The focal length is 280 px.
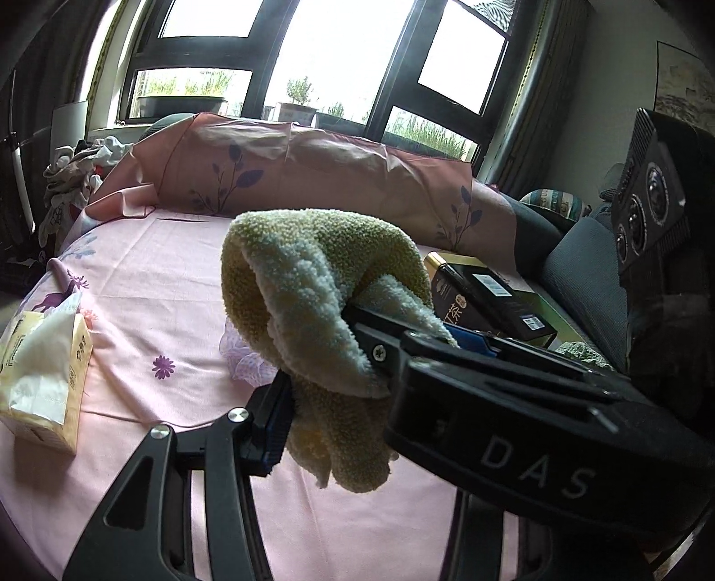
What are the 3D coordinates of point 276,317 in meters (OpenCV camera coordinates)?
(-0.022, 0.007, 0.073)

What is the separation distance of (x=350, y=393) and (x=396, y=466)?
0.570 feet

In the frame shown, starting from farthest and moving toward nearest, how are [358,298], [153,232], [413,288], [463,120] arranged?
[463,120]
[153,232]
[413,288]
[358,298]

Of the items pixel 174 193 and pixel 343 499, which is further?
pixel 174 193

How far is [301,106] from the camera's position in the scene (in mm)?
1067

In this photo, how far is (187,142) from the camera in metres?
0.45

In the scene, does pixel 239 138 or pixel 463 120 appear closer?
pixel 239 138

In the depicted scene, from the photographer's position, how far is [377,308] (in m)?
0.10

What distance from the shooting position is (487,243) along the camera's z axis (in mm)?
728

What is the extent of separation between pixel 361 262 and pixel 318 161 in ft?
1.76

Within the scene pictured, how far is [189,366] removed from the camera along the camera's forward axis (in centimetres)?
22.0

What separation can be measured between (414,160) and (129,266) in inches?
26.77

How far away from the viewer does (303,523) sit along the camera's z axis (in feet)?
0.45

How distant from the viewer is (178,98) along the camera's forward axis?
806mm

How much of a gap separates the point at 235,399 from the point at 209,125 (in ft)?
1.89

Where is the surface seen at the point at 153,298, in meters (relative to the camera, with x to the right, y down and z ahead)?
(-0.243, 0.009, 0.264)

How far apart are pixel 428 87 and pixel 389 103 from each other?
0.746ft

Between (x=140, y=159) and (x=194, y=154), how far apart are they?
0.13m

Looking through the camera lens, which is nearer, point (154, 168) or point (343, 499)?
point (343, 499)

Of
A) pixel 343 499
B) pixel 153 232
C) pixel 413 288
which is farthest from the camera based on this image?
pixel 153 232

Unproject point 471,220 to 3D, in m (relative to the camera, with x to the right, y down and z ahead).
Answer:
(0.310, -0.190, 0.690)

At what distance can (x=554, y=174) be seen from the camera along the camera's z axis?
45.98 inches

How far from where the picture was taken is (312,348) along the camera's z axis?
0.239 ft
